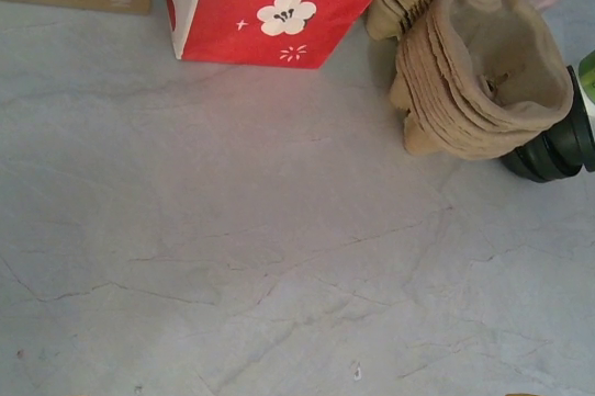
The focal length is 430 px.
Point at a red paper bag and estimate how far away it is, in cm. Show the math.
Location: (270, 29)
Opposite edges: (171, 29), (347, 29)
Span in the image = 347 − 171 = 176 px
Physical span ≈ 11.6 cm
Depth = focal length × physical span ÷ span in the image = 430 × 11.6 ÷ 176 = 28.3 cm
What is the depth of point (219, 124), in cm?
28.9
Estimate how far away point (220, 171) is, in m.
0.28
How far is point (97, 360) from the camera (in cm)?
22.8
